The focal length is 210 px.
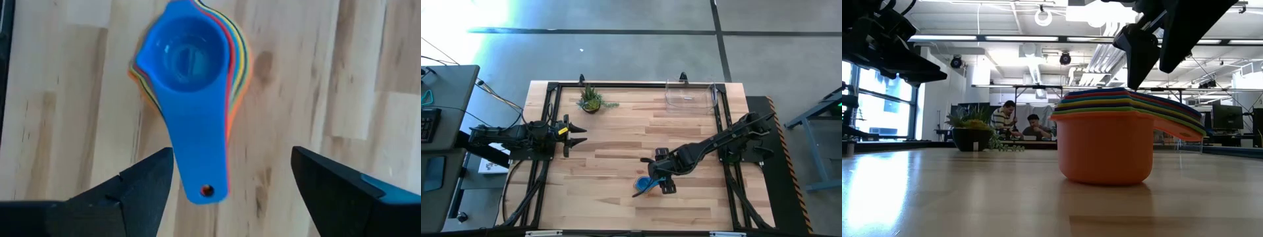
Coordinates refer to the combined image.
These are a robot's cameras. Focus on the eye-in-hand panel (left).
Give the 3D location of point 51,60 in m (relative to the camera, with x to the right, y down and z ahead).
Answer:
(-0.164, -0.058, 0.212)

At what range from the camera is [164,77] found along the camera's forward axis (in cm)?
14.0

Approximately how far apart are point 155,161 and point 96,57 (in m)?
0.17

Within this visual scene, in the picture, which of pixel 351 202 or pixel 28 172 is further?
pixel 28 172

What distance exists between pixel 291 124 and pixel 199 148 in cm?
11.0

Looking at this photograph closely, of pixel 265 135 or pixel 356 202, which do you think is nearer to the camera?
pixel 356 202

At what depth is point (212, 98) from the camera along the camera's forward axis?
0.14 metres

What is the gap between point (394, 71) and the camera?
206 millimetres

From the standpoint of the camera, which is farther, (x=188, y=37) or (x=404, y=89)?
(x=404, y=89)

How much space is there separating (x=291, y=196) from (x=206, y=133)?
12.8cm

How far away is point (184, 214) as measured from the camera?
214mm

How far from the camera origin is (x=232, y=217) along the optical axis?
8.40 inches

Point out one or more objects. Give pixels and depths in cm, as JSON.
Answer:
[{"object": "blue handle", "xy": [196, 167], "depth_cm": 14.5}]

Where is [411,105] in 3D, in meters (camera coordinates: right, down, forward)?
(0.191, -0.013, 0.207)

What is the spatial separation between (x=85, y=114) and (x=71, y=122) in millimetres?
17

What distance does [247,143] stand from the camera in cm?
21.1

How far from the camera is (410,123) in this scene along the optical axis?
0.21 m

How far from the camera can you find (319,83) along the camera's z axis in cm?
20.8
